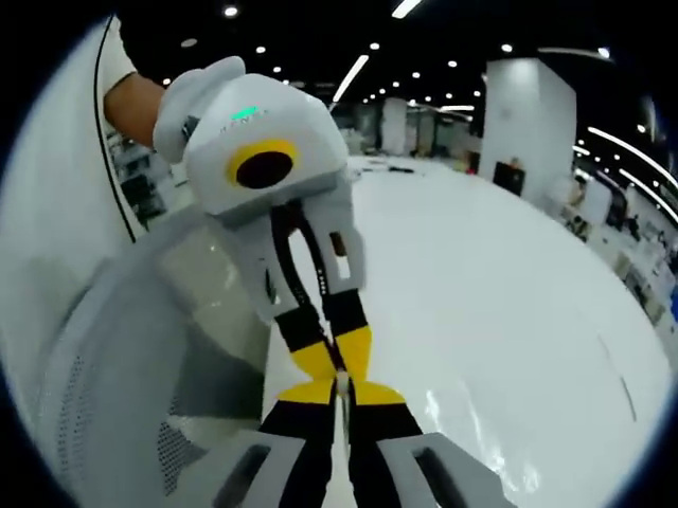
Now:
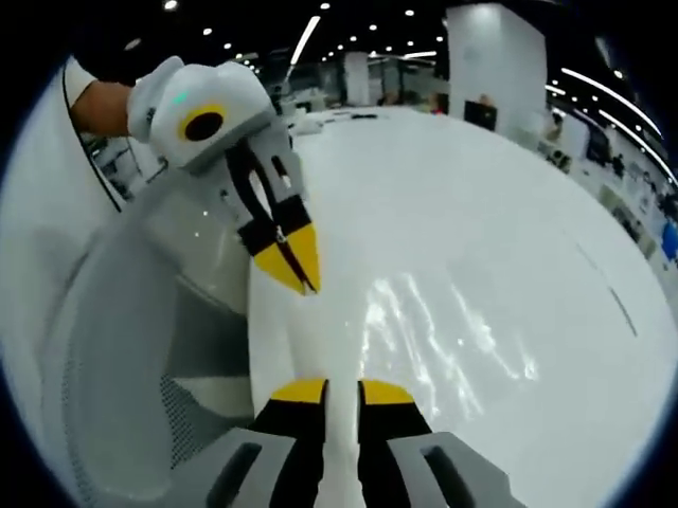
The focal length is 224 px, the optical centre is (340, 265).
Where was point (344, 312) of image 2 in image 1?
hidden
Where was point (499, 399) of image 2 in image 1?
out of view
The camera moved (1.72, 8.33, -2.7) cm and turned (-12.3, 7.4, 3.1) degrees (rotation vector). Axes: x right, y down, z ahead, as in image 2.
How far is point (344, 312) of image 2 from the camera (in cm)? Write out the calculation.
Same point in image 1: hidden, so can't triangulate
Depth by eye ~ 20.2 cm
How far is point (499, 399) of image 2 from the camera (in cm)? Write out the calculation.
Same point in image 1: out of view, so can't triangulate
Depth by eye ~ 14.1 cm
